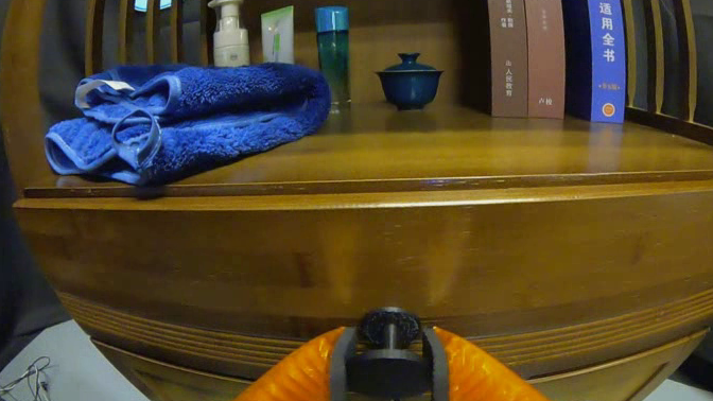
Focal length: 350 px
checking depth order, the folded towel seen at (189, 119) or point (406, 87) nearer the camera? the folded towel seen at (189, 119)
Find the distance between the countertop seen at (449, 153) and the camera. around 16.6 cm
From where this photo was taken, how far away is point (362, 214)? around 12.3 cm
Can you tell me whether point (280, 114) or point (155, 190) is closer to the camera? point (155, 190)
